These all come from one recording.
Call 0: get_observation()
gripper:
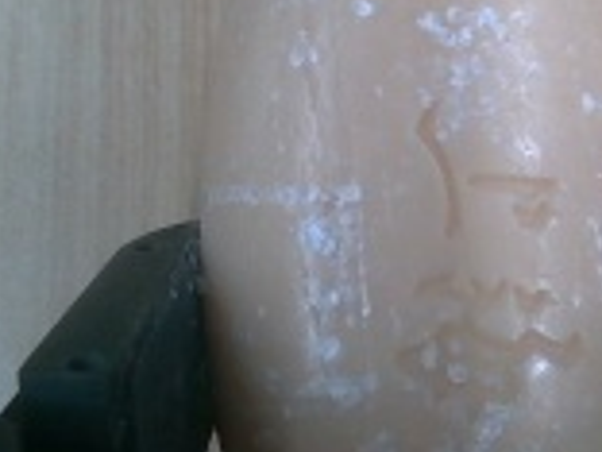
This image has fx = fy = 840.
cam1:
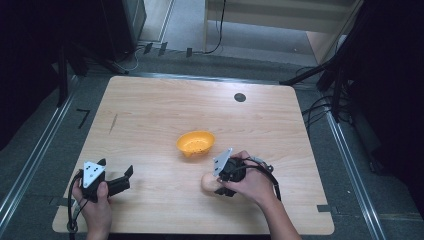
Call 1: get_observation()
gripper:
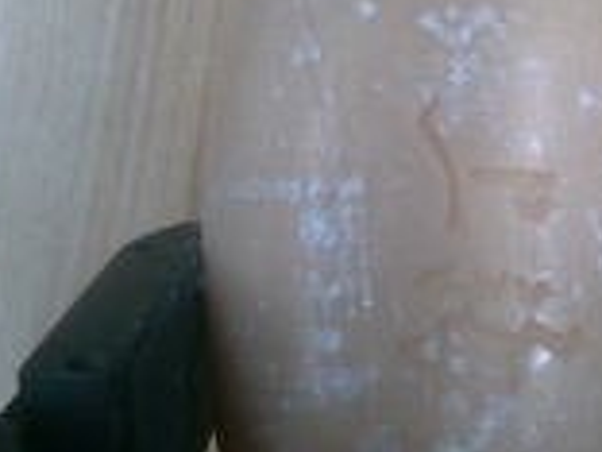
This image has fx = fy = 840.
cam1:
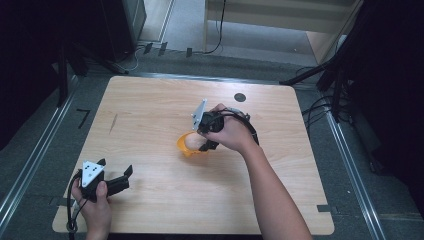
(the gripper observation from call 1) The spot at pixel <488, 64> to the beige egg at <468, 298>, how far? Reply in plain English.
That's roughly 2.1 centimetres.
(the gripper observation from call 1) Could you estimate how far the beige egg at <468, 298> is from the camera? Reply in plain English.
Somewhere near 7.0 centimetres.
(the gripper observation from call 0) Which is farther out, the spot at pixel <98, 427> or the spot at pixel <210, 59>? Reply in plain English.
The spot at pixel <210, 59>.
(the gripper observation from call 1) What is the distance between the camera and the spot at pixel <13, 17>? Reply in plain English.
Somewhere near 18.7 centimetres.
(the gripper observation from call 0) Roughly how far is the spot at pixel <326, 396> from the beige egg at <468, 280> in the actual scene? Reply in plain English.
I'd say 1.6 centimetres.
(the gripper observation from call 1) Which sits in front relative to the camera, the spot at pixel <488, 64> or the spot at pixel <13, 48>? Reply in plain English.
That's the spot at pixel <488, 64>.
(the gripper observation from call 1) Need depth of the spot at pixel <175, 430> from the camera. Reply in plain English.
Depth: 8.1 centimetres.
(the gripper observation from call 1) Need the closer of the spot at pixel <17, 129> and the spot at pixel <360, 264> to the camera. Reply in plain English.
The spot at pixel <360, 264> is in front.
